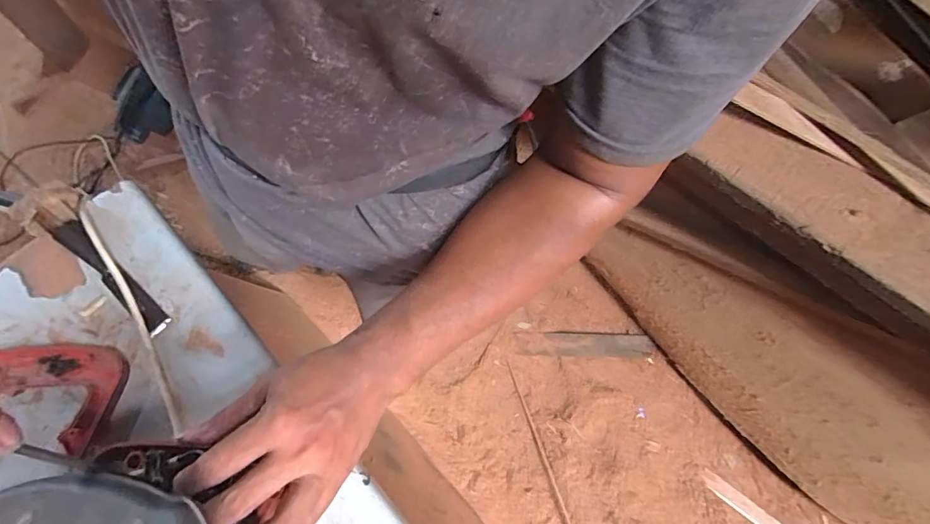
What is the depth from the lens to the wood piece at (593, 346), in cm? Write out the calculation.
Edge pixels: (515, 342), (656, 347)
Real size across the line of sight ≈ 37.2 cm
Size in pixels = sqrt((656 - 515)^2 + (347 - 342)^2) = 141 px
Focal length ≈ 460 px
Depth = focal length * real size / size in pixels = 460 * 37.2 / 141 = 121.4 cm
